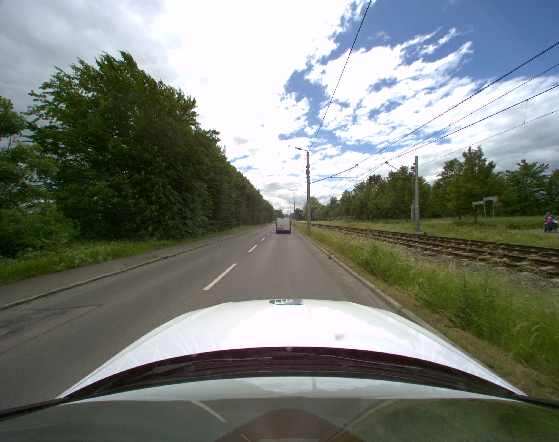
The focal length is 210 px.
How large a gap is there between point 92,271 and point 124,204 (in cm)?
985

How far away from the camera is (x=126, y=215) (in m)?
13.4

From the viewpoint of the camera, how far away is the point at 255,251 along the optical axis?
35.6 ft

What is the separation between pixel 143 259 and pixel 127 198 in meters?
5.98

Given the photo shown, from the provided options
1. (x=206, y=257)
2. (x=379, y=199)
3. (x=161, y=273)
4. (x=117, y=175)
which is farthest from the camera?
(x=379, y=199)

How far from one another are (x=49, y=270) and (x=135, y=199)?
8.47 m

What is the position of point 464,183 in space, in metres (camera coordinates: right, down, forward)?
(20.35, -3.99, 23.55)

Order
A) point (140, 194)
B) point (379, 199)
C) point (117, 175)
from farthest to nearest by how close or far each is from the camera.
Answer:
1. point (379, 199)
2. point (140, 194)
3. point (117, 175)

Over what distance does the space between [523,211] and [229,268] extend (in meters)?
65.0

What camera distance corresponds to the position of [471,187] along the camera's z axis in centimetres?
2313

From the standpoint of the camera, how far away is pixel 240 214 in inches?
1611

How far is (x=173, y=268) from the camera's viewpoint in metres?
7.17

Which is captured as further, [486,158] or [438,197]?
[438,197]

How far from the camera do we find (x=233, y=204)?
3763cm

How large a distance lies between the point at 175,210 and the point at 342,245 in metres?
12.8

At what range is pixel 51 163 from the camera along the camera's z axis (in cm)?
612

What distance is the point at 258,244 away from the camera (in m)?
14.0

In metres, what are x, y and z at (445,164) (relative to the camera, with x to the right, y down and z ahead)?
(28.06, -9.41, 36.14)

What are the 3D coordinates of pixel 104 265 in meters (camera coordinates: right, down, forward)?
(-6.69, 1.69, 7.82)

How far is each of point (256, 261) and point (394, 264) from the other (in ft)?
16.2

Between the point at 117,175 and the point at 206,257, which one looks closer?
the point at 206,257

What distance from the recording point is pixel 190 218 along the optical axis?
19.0 metres

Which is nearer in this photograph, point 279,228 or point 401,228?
point 279,228
